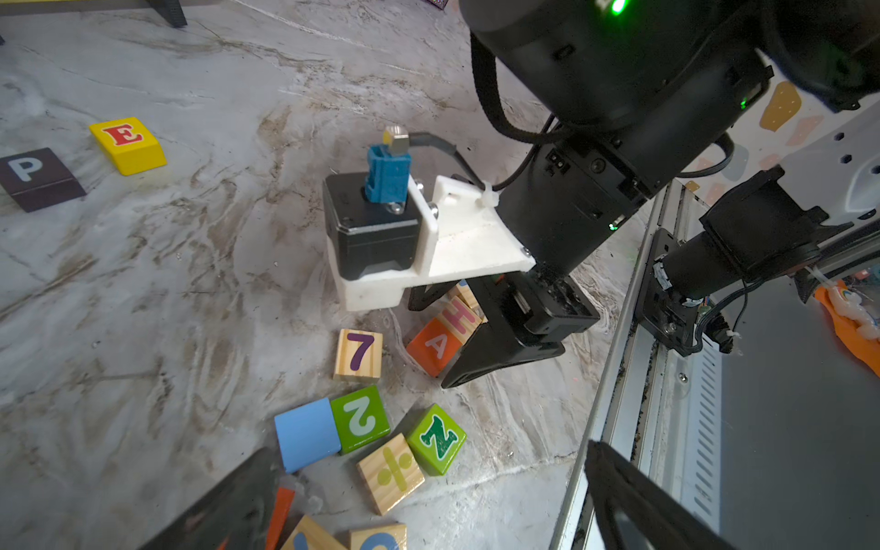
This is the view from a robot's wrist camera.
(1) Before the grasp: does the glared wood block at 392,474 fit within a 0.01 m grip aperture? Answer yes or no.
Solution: No
